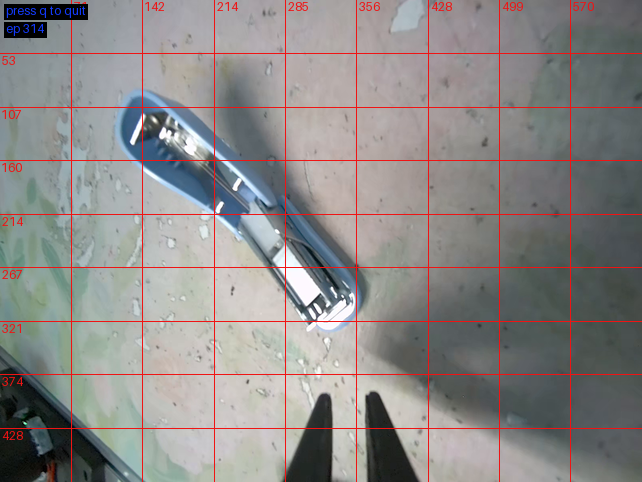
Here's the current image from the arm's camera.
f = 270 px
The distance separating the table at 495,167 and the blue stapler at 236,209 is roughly 99 mm.
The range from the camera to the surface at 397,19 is 95 mm.
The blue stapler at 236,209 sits 119 mm from the camera.
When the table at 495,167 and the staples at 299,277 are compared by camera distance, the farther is the staples.
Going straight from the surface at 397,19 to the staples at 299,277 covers 94 mm.
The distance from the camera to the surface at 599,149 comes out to 71 mm.
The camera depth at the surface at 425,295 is 100 mm.
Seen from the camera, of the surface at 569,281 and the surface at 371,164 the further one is the surface at 371,164.
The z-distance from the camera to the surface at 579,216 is 75 mm.
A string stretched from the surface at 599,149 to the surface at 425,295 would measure 66 mm.
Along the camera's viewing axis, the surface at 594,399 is 77 mm out.
